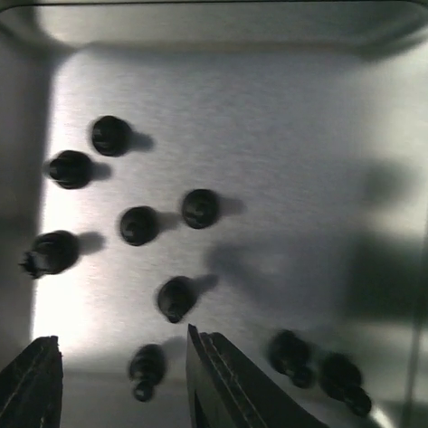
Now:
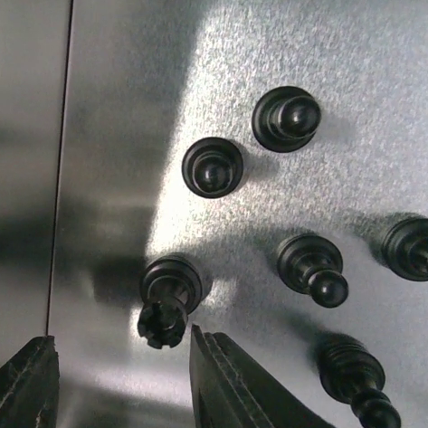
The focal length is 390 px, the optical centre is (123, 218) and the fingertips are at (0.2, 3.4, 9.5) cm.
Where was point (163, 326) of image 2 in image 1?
[38, 267]
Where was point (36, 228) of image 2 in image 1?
out of view
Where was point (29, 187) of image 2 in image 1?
out of view
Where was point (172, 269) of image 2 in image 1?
[52, 239]
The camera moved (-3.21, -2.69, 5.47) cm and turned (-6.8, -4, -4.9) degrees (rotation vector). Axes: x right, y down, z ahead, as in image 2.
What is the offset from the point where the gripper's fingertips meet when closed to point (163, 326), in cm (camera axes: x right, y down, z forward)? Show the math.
In image 1: (38, 267)
Lens distortion: small
Corrected for the turn = (38, 267) rotated by (6.8, 4, 4.9) degrees = (65, 214)
Parallax in y = 214 − 326 = -112 px
Pixels from centre = 214 − 218 = -4 px
Depth = (focal length × move down − pixels from centre × move ahead) / parallax = (390 × (-2.69) − (-4) × 5.47) / (-112) = (-1049.1 − (-21.88)) / (-112) = -1027.22 / (-112) = 9.2 cm
Right of the camera = (x − centre x) × depth / focal length = (163 − 123) × 9.2 / 390 = 0.9 cm
Down from the camera = (y − centre y) × depth / focal length = (326 − 218) × 9.2 / 390 = 2.5 cm
From the fingertips = (right, down, depth) − fingertips = (0.9, 2.5, 9.2) − (0.2, 3.4, 9.5) = (0.7, -0.9, -0.3) cm
Between the fingers? yes
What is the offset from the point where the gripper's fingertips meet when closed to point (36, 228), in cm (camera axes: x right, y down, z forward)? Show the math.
In image 1: out of view, so can't triangulate
Estimated depth ≈ 10.6 cm
Right of the camera = (x − centre x) × depth / focal length = (36 − 123) × 10.6 / 390 = -2.4 cm
Down from the camera = (y − centre y) × depth / focal length = (228 − 218) × 10.6 / 390 = 0.3 cm
From the fingertips = (right, down, depth) − fingertips = (-2.4, 0.3, 10.6) − (0.2, 3.4, 9.5) = (-2.6, -3.1, 1.1) cm
Between the fingers? no
